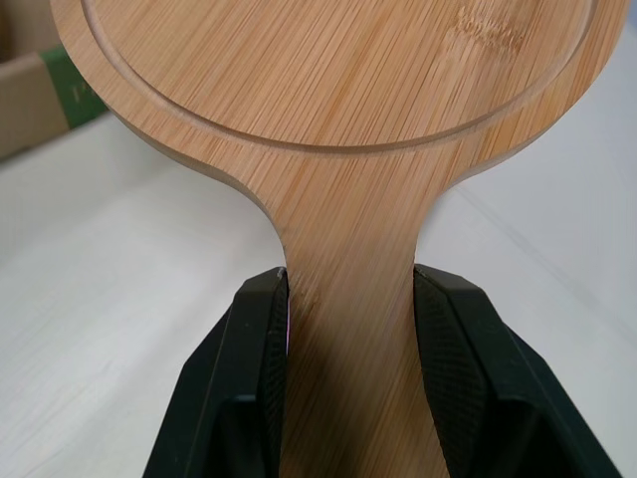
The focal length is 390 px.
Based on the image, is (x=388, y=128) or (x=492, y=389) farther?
(x=388, y=128)

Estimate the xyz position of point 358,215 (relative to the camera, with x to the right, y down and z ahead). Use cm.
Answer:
(1.1, -0.6, 10.1)

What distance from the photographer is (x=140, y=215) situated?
19.5cm

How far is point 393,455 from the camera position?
8.6 centimetres

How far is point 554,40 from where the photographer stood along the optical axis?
11.9 cm

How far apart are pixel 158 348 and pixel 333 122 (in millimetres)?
132

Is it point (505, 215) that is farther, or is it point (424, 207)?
point (505, 215)

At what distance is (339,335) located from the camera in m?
0.092

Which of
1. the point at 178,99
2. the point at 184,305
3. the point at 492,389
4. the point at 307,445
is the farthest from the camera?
the point at 184,305

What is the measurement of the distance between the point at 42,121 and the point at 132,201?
55mm

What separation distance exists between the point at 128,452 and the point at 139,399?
0.020 meters

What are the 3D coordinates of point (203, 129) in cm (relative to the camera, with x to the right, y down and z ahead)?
(-3.2, -3.1, 11.0)

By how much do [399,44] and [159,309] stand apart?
15.0cm

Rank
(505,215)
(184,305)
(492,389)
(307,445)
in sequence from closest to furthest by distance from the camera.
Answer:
1. (492,389)
2. (307,445)
3. (184,305)
4. (505,215)

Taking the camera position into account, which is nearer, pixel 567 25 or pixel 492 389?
pixel 492 389

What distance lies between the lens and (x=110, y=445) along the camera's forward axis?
0.160 m

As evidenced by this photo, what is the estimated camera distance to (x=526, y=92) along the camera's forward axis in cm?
11.3

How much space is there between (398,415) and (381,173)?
60 mm

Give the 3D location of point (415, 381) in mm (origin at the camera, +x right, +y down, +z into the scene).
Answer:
(23, 33, 90)

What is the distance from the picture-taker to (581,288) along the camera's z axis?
0.874 feet

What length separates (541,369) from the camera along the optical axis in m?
0.062

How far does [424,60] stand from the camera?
0.383 feet

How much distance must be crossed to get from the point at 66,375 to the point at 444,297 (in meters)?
0.165
